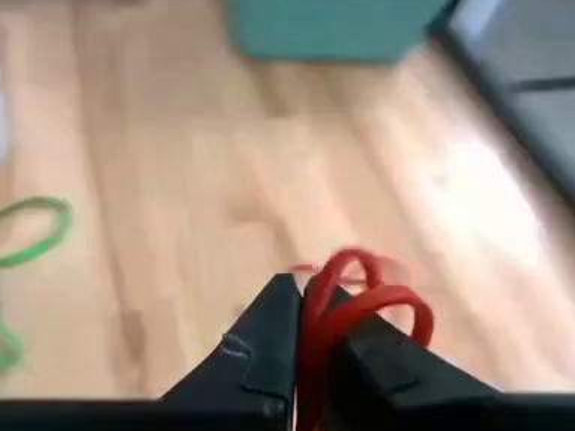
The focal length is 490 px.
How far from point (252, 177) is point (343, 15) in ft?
0.539

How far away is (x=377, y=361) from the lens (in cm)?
6.8

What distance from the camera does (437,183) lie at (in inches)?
15.53

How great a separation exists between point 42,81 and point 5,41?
2.56 inches

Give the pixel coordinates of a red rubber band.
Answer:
[362,302]

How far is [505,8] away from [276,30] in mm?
2184

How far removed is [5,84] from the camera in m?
0.378

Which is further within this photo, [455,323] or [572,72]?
[572,72]

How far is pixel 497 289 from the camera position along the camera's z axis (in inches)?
13.61

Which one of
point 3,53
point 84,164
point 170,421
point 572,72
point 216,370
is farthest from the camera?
point 572,72

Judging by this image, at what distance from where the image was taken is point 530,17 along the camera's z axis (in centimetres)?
220.6

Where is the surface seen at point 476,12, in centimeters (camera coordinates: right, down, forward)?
(66.7, -71.7, 175.2)

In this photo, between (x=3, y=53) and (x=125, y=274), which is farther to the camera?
(x=3, y=53)

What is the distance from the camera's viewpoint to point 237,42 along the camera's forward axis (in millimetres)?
438

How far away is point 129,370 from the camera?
27.0 cm

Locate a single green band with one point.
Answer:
[18, 232]

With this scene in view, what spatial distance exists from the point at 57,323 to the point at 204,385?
0.833ft

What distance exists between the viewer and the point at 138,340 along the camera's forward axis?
11.05 inches

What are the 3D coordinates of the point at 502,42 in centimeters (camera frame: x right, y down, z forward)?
(88.1, -71.1, 204.5)

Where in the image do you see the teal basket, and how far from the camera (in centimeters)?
[331, 17], 41.2 centimeters
